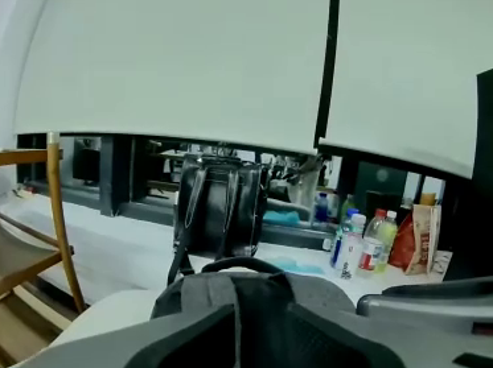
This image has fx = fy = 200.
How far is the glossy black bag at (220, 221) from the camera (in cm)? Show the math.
Actual size ≈ 25.8 cm
Edge pixels: (175, 217), (261, 226)
Size in pixels = √((261 − 175)² + (226 − 217)²) = 86 px
Depth = focal length × actual size ÷ size in pixels = 200 × 25.8 ÷ 86 = 60.0 cm
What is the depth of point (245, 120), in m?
0.592
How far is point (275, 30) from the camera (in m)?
0.528
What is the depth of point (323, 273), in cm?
53.0
